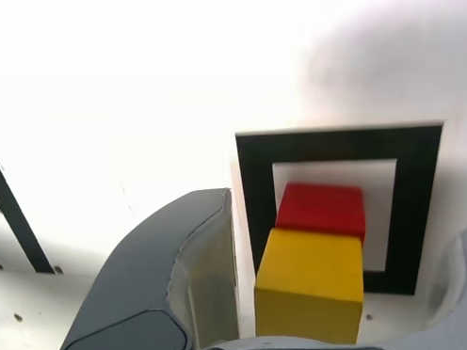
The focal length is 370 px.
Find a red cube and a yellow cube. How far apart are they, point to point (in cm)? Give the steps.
Red cube: pixel (327, 209), depth ~ 17.6 cm
Yellow cube: pixel (310, 277), depth ~ 14.3 cm
Gap in the image plane ~ 3.2 cm
Depth gap = 17.6 - 14.3 = 3.3 cm
Total distance = sqrt(gap in the image plane**2 + depth gap**2) = sqrt(3.2**2 + 3.3**2) = 4.6 cm
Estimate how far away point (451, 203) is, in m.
0.183
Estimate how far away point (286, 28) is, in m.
0.159
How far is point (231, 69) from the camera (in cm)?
17.5
